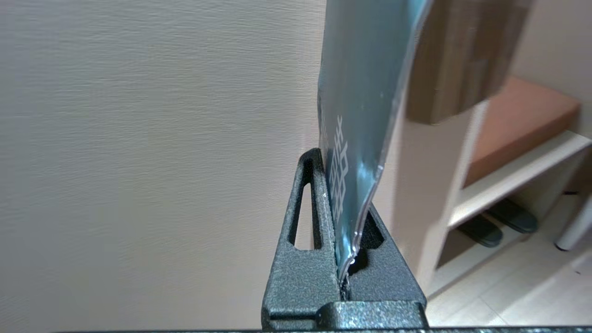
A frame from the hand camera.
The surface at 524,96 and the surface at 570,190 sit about 24.6 in from each other.
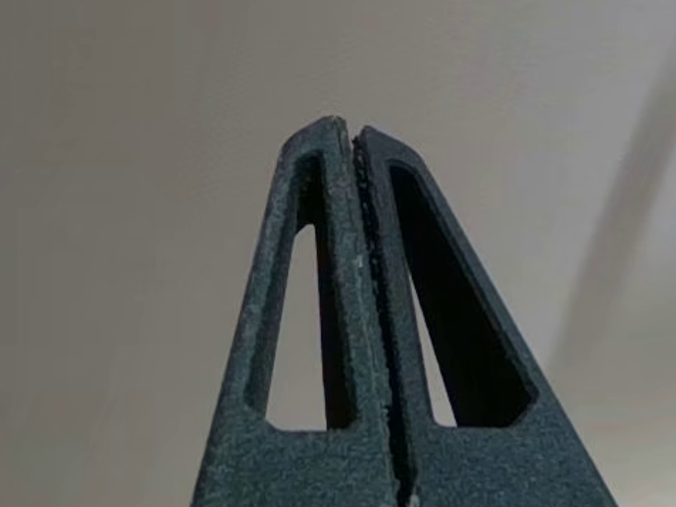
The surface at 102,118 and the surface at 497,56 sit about 8.1 in from each other.
